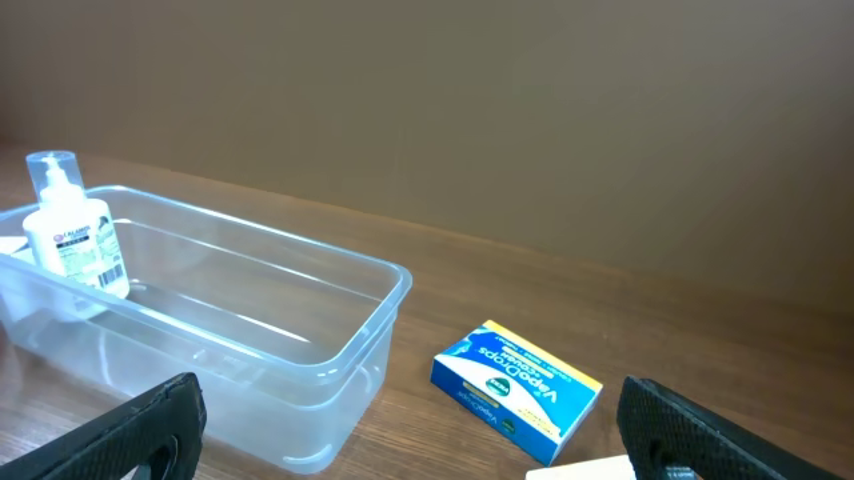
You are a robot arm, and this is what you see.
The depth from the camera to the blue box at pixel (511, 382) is 335 mm.
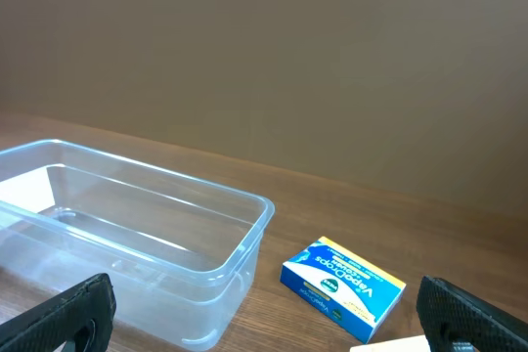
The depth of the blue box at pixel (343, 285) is 331 mm.
